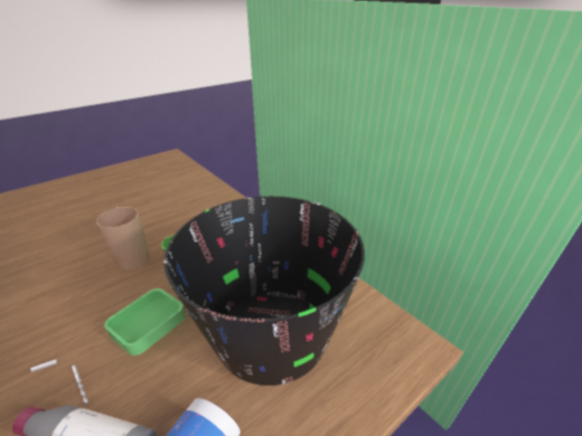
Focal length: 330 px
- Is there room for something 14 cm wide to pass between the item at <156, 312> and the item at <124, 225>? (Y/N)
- N.
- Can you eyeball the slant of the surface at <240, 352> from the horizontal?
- Roughly 79°.
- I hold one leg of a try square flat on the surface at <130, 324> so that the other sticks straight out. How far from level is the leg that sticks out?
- Roughly 88°.
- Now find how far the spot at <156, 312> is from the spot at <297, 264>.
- Roughly 24 cm.
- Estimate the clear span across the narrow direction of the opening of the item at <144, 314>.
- Roughly 7 cm.
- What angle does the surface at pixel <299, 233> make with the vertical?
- Roughly 11°.
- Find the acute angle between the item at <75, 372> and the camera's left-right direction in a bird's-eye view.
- Roughly 51°.
